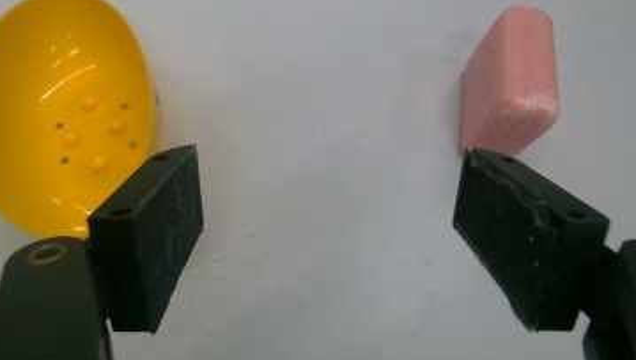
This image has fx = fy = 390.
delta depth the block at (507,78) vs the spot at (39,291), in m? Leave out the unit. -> 0.132
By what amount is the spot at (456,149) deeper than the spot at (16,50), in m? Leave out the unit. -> 0.059
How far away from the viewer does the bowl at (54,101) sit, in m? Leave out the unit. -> 0.188
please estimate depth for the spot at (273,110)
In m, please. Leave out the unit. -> 0.230
